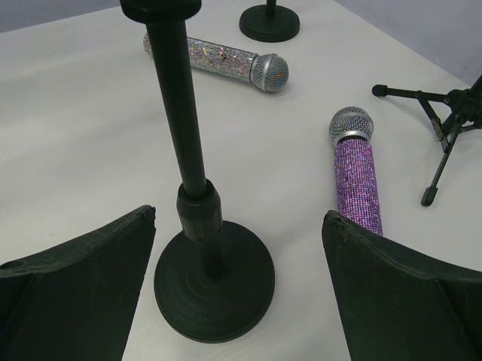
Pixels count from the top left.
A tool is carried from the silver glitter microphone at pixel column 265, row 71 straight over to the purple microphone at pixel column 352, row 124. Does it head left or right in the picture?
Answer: Right
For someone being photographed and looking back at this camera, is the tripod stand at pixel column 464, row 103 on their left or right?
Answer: Left
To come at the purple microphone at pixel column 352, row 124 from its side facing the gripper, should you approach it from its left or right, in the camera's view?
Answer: Left
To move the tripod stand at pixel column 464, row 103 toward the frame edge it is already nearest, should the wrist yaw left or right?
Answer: Left
